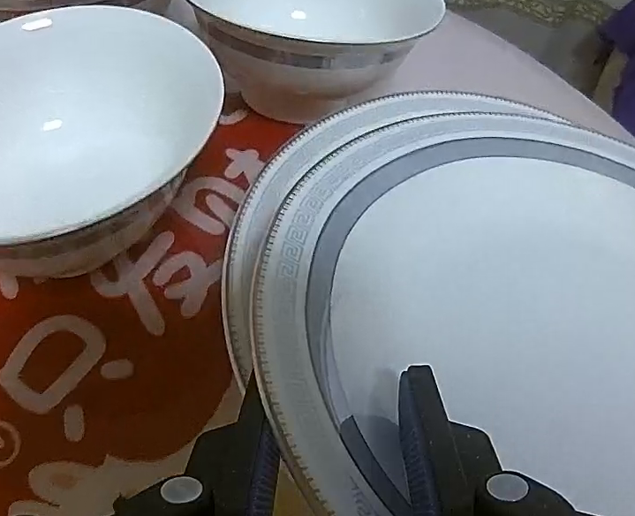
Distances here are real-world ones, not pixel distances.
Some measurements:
Between the point at x=557, y=245 and the point at x=489, y=295, what's the distance?
Answer:
3.6 centimetres
Camera-to-point at x=569, y=38 range?
Answer:
130.7 centimetres
Based on this photo, what's the distance between the point at x=484, y=330 and the point at x=230, y=155?
Answer:
15.8 centimetres
How far does the camera sit from the point at x=557, y=245?
Answer:
17.9 centimetres
Order the point at x=484, y=330 and the point at x=230, y=155 by distance to the camera: which is closest?
Answer:
the point at x=484, y=330
Let me know whether the point at x=506, y=513 is farther from the camera than 10 centimetres. Reply YES or NO.
Answer:
NO
Is the point at x=536, y=259 less than 40 centimetres away from where the picture was taken? Reply YES or NO.
Answer:
YES
